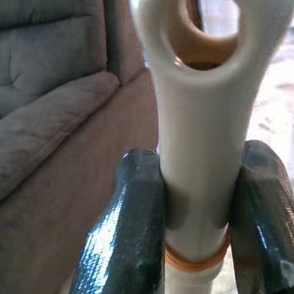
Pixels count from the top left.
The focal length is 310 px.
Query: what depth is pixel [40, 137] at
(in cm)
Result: About 82.7 cm.
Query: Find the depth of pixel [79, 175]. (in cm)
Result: It's about 89.9 cm away.
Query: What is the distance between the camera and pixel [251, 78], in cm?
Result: Around 6.0 cm.
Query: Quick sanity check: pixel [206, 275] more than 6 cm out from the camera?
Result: Yes.
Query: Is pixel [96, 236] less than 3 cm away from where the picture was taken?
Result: No.
